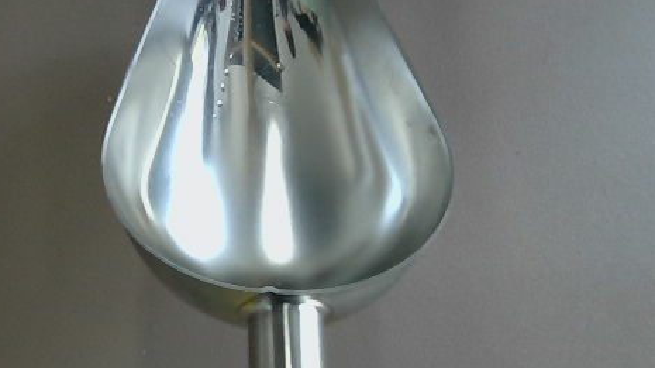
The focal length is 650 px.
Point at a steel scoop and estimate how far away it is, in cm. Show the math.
Pixel: (279, 168)
Edge pixels: (172, 287), (451, 164)
Span in pixels = √((451 − 172)² + (287 − 164)²) = 305 px
True span ≈ 7.3 cm
Distance = focal length × true span / span in pixels = 650 × 7.3 / 305 = 15.6 cm
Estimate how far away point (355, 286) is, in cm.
13.3
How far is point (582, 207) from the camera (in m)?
0.281
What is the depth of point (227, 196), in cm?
14.9
